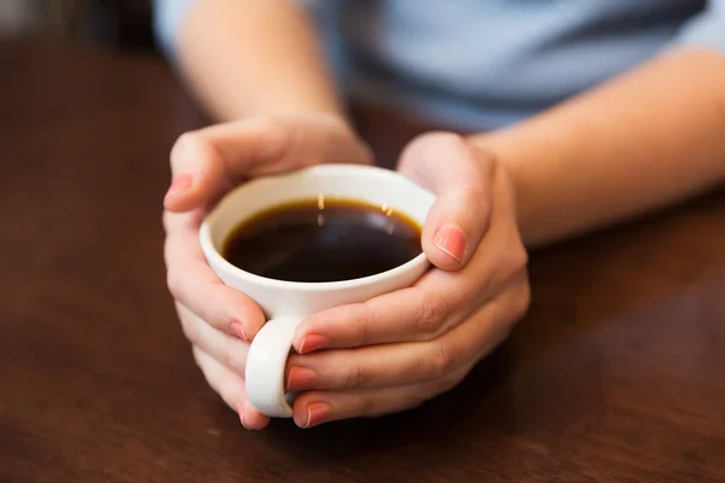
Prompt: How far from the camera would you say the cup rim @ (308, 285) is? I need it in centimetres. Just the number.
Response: 43.4

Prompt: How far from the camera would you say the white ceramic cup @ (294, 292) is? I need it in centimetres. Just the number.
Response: 43.5

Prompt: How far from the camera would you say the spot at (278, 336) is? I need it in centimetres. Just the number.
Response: 43.1

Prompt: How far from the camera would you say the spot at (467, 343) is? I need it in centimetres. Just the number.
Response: 46.5

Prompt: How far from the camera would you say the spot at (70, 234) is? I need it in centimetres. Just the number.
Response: 60.9

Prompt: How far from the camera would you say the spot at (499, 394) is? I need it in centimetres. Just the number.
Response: 49.4

